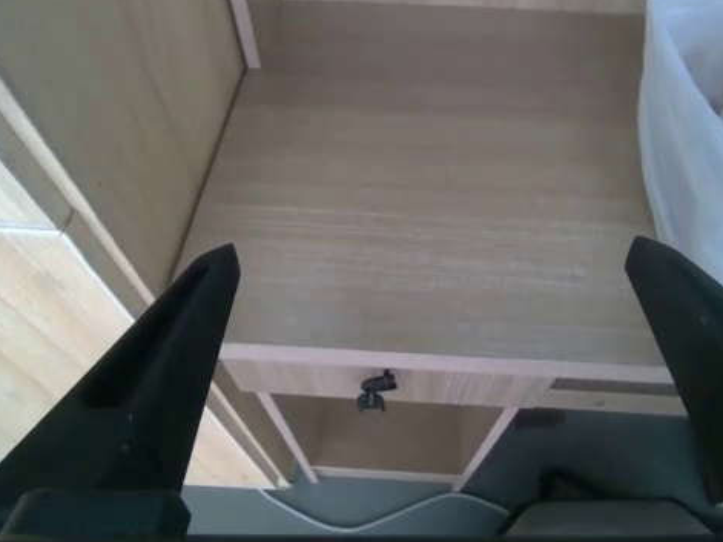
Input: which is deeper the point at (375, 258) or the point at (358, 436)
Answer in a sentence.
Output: The point at (358, 436) is farther.
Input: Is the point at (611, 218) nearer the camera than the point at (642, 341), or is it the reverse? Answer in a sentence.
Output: The point at (642, 341) is in front.
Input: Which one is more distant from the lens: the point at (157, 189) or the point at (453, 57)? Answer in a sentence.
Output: My answer is the point at (453, 57).
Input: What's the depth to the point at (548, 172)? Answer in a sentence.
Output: That's 18.8 inches.
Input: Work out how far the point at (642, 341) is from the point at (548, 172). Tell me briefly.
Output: Around 7.1 inches.
